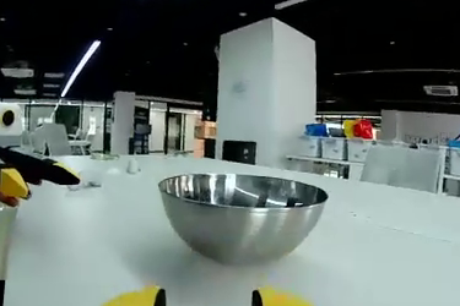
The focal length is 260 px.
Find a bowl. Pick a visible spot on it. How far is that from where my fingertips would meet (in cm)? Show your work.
Where the fingertips would meet: at (230, 271), depth ≈ 12.8 cm
Bowl: at (242, 214), depth ≈ 21.4 cm
Ahead = object depth - fingertip depth = 21.4 - 12.8 = 8.6 cm
Right of the fingertips ≈ 1.7 cm
Down from the fingertips ≈ -1.5 cm
Distance = sqrt(ahead^2 + right^2 + down^2) = sqrt(8.6^2 + 1.7^2 + (-1.5)^2) = 8.9 cm
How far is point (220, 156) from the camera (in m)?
3.732
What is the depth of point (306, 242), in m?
0.359
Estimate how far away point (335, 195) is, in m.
0.714
